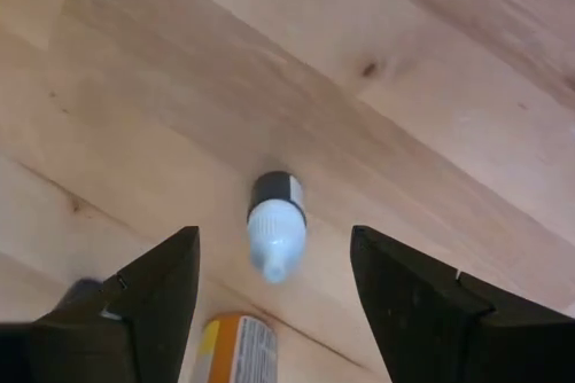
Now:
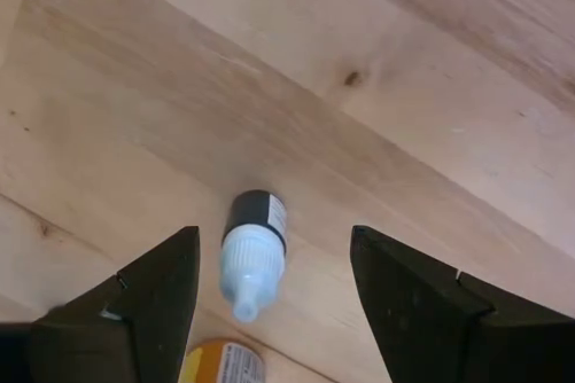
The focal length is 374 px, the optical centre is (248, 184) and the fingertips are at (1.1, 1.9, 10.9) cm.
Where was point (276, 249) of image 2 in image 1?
[299, 222]
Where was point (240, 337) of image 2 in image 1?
[254, 311]
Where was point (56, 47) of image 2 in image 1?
[99, 34]
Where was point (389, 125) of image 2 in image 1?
[402, 113]
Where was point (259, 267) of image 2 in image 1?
[286, 236]
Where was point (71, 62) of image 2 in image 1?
[112, 48]
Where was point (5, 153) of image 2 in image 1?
[40, 131]
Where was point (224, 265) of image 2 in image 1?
[252, 235]
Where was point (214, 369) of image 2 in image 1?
[231, 339]
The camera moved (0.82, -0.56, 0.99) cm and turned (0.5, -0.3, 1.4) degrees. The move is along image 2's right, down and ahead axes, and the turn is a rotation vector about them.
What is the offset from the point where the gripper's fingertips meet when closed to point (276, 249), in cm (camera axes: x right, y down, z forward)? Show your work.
Match in image 1: (299, 222)
Lens distortion: small
Without the rotation = (299, 222) rotated by (-0.5, 0.3, -1.4) degrees = (302, 224)
Shift in x = 302 - 276 = 26 px
Pixels from centre = 302 - 248 = 54 px
Depth = (focal length · move right - pixels from centre · move ahead) / shift = (374 · 0.82 - 54 · 0.99) / 26 = (306.68 - 53.46) / 26 = 253.22 / 26 = 9.7 cm
Right of the camera = (x - centre x) · depth / focal length = (276 - 248) · 9.7 / 374 = 0.7 cm
Down from the camera = (y - centre y) · depth / focal length = (249 - 184) · 9.7 / 374 = 1.7 cm
Offset = (right, down, depth) - fingertips = (0.7, 1.7, 9.7) - (1.1, 1.9, 10.9) = (-0.4, -0.2, -1.2) cm
If I closed now, would that point be between the fingertips? yes
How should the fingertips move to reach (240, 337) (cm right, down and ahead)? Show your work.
Match in image 1: (254, 311)
Lens distortion: small
Without the rotation = (254, 311) rotated by (-0.5, 0.3, -1.4) degrees = (259, 314)
Shift in y = 314 - 337 = -23 px
Pixels from centre = 314 - 184 = 130 px
Depth = (focal length · move down - pixels from centre · move ahead) / shift = (374 · (-0.56) - 130 · 0.99) / (-23) = (-209.44 - 128.7) / (-23) = -338.14 / (-23) = 14.7 cm
Right of the camera = (x - centre x) · depth / focal length = (240 - 248) · 14.7 / 374 = -0.3 cm
Down from the camera = (y - centre y) · depth / focal length = (337 - 184) · 14.7 / 374 = 6.0 cm
Offset = (right, down, depth) - fingertips = (-0.3, 6.0, 14.7) - (1.1, 1.9, 10.9) = (-1.4, 4.1, 3.8) cm
If I closed now, would that point be between the fingertips? no
